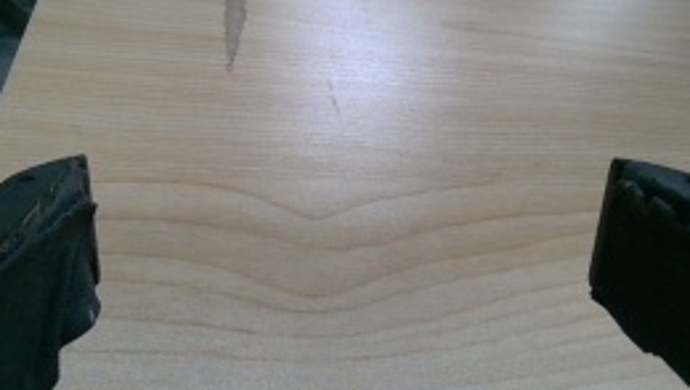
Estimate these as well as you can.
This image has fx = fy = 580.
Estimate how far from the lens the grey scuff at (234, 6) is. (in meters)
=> 0.227 m
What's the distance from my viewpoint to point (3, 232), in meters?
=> 0.067 m
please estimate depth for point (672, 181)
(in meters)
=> 0.086 m
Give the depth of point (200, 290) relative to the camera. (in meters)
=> 0.137 m
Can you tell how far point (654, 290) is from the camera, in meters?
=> 0.088 m
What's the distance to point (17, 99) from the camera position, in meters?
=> 0.168 m
